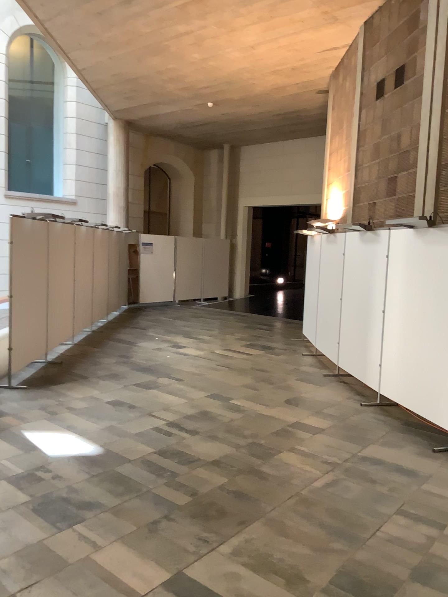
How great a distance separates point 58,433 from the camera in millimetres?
4277

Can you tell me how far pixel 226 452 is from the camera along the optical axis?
4.05 meters

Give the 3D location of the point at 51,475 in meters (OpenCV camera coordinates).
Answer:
(-1.22, 1.30, 3.54)

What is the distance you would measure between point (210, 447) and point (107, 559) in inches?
61.5

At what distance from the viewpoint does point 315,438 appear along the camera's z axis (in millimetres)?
4422

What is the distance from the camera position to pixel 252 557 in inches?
107

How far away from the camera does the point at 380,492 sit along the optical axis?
3.50 m

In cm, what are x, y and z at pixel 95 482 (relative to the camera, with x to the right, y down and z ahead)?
(-88, 132, 347)

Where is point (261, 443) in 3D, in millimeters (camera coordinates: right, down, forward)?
(327, 1292, 4270)

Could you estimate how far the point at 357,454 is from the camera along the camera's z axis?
4.11 meters

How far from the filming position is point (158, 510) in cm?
314

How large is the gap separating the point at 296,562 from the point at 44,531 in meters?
1.43

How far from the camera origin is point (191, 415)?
4.85 meters

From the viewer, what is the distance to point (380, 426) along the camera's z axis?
478cm
